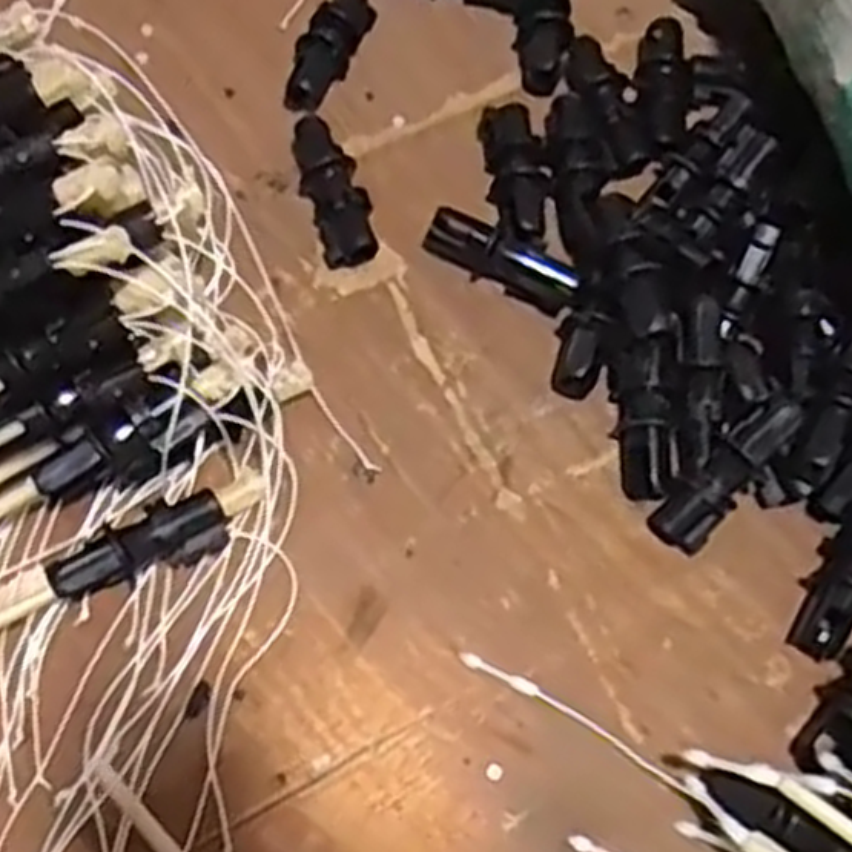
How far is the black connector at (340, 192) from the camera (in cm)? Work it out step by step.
Edge pixels: (304, 114), (359, 265)
Physical size ≈ 6.9 cm
Apparent size = sqrt((359 - 304)^2 + (265 - 114)^2) = 161 px
Focal length ≈ 1170 px
Depth = focal length * physical size / apparent size = 1170 * 6.9 / 161 = 50.1 cm
